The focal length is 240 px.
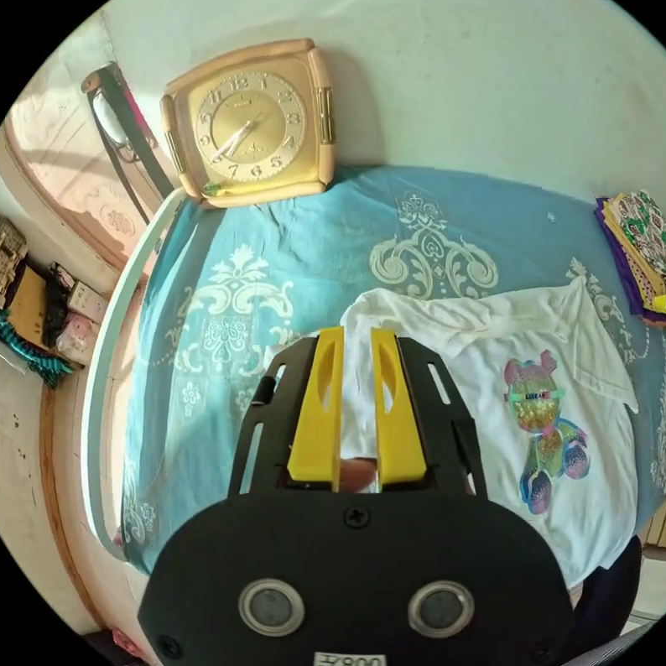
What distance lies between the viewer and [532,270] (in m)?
0.36

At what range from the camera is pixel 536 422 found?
0.26 metres

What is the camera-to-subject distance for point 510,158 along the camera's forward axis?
41.6cm

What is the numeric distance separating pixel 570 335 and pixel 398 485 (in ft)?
1.61

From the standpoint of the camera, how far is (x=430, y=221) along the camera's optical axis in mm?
431

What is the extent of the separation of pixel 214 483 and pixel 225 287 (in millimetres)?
350

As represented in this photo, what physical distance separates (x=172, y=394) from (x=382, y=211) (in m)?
0.55

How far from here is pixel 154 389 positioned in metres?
0.37

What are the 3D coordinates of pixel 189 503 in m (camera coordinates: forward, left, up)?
(0.289, 0.247, -0.276)

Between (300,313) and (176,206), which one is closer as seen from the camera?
(300,313)

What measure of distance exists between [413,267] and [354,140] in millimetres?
387

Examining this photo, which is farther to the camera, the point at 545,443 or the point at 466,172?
the point at 466,172

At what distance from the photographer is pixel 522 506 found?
8.55 inches

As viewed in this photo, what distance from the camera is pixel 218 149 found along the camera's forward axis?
43.4cm

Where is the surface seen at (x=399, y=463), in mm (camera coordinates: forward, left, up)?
(61, -19, -38)

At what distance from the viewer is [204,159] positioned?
0.45m

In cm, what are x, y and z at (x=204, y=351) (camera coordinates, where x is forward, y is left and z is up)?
(39.1, 23.1, -3.1)

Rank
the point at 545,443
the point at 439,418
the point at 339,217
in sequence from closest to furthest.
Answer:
the point at 439,418, the point at 545,443, the point at 339,217

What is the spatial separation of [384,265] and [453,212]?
22.3 centimetres

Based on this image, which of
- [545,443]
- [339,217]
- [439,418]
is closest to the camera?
[439,418]

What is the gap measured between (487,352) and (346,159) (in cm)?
57.2

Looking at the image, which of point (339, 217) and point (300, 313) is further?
point (339, 217)

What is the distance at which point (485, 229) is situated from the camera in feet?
1.34
